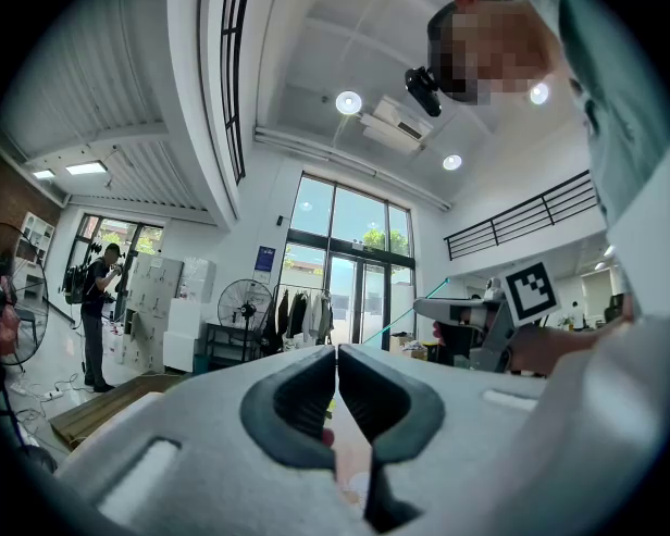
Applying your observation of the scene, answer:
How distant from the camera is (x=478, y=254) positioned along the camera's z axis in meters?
3.717

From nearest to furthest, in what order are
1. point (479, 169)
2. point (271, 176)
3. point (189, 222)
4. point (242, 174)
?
1. point (189, 222)
2. point (242, 174)
3. point (271, 176)
4. point (479, 169)

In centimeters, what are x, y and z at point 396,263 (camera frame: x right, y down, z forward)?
(165.6, -11.7, 423.0)

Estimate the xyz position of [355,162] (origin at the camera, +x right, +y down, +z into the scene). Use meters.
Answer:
(0.508, -2.720, 3.747)

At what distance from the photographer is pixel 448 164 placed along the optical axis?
3395mm

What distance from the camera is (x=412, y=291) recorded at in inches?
168.88

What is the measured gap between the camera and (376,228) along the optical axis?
4.334 meters

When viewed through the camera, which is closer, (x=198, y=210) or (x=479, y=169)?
(x=198, y=210)

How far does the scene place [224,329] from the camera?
2157 millimetres

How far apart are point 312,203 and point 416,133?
279.9 cm

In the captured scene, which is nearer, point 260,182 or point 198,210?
point 198,210

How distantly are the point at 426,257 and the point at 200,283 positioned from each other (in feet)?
17.316

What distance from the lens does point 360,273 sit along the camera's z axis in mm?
3834

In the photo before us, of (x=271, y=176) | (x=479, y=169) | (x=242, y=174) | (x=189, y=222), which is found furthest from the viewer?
(x=479, y=169)

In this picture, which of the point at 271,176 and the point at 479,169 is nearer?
the point at 271,176

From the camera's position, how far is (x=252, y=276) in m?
2.711

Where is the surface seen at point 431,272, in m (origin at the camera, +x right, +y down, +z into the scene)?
(2.779, 0.130, 4.301)

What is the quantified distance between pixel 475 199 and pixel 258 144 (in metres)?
6.347

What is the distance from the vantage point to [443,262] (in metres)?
4.577

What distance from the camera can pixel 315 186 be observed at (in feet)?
12.868

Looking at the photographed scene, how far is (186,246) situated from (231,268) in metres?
0.987

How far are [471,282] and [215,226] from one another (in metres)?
7.870

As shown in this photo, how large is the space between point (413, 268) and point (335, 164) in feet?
11.842
